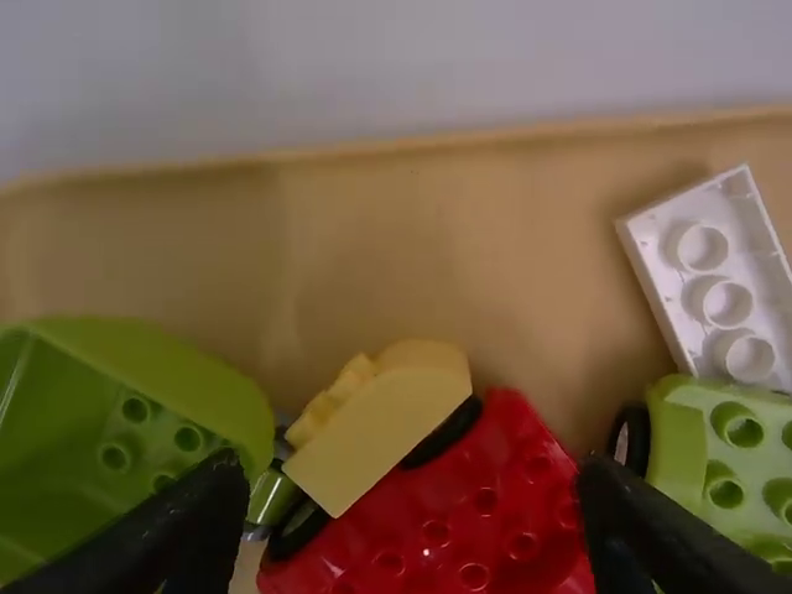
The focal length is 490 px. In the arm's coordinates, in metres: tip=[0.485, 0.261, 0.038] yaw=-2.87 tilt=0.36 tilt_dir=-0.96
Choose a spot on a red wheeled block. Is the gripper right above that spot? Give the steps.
Red wheeled block: pixel (464, 526)
Going straight down, the gripper lands at: (420, 432)
Offset right in the image ≈ 0.011 m
Offset up in the image ≈ -0.027 m
Image right, in the arm's axes = (cos(yaw), sin(yaw)) = (cos(-2.87), sin(-2.87)) = (-0.963, -0.268)
Image up, in the arm's axes = (-sin(yaw), cos(yaw)) = (0.268, -0.963)
Move = offset right · image right + offset up · image up = 0.011 · (-0.963, -0.268) + (-0.027) · (0.268, -0.963) = (-0.018, 0.023) m
Target = tip + move = (0.485, 0.261) + (-0.018, 0.023) = (0.467, 0.284) m
Length of the move = √((-0.018)² + 0.023²) = 0.029 m
Lined up (within 0.02 m)? 0.029 ≥ 0.02, so no
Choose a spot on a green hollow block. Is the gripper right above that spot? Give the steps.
Green hollow block: pixel (150, 422)
Going straight down, the gripper lands at: (420, 432)
Offset right in the image ≈ -0.067 m
Offset up in the image ≈ 0.002 m
Image right, in the arm's axes = (cos(yaw), sin(yaw)) = (cos(-2.87), sin(-2.87)) = (-0.963, -0.268)
Image up, in the arm's axes = (-sin(yaw), cos(yaw)) = (0.268, -0.963)
Move = offset right · image right + offset up · image up = -0.067 · (-0.963, -0.268) + 0.002 · (0.268, -0.963) = (0.065, 0.016) m
Target = tip + move = (0.485, 0.261) + (0.065, 0.016) = (0.550, 0.277) m
Length of the move = √(0.065² + 0.016²) = 0.067 m
Lined up (within 0.02 m)? 0.067 ≥ 0.02, so no
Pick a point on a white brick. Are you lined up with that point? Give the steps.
White brick: pixel (718, 279)
Going straight down, the gripper lands at: (420, 432)
Offset right in the image ≈ 0.074 m
Offset up in the image ≈ 0.035 m
Image right, in the arm's axes = (cos(yaw), sin(yaw)) = (cos(-2.87), sin(-2.87)) = (-0.963, -0.268)
Image up, in the arm's axes = (-sin(yaw), cos(yaw)) = (0.268, -0.963)
Move = offset right · image right + offset up · image up = 0.074 · (-0.963, -0.268) + 0.035 · (0.268, -0.963) = (-0.062, -0.054) m
Target = tip + move = (0.485, 0.261) + (-0.062, -0.054) = (0.423, 0.207) m
Length of the move = √((-0.062)² + (-0.054)²) = 0.082 m
Lined up (within 0.02 m)? 0.082 ≥ 0.02, so no
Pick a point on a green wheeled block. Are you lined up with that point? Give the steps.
Green wheeled block: pixel (730, 459)
Going straight down, the gripper lands at: (420, 432)
Offset right in the image ≈ 0.074 m
Offset up in the image ≈ -0.007 m
Image right, in the arm's axes = (cos(yaw), sin(yaw)) = (cos(-2.87), sin(-2.87)) = (-0.963, -0.268)
Image up, in the arm's axes = (-sin(yaw), cos(yaw)) = (0.268, -0.963)
Move = offset right · image right + offset up · image up = 0.074 · (-0.963, -0.268) + (-0.007) · (0.268, -0.963) = (-0.073, -0.013) m
Target = tip + move = (0.485, 0.261) + (-0.073, -0.013) = (0.412, 0.248) m
Length of the move = √((-0.073)² + (-0.013)²) = 0.074 m
Lined up (within 0.02 m)? 0.074 ≥ 0.02, so no
